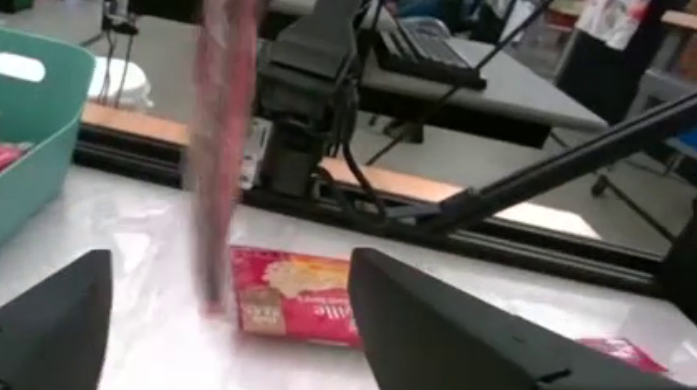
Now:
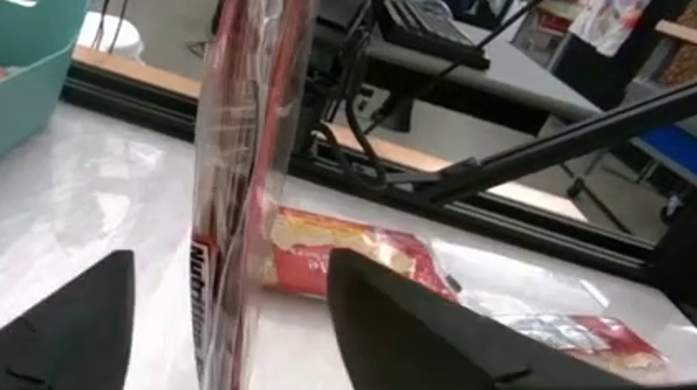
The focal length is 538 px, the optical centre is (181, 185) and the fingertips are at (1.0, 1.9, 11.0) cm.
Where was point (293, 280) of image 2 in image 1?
[301, 327]
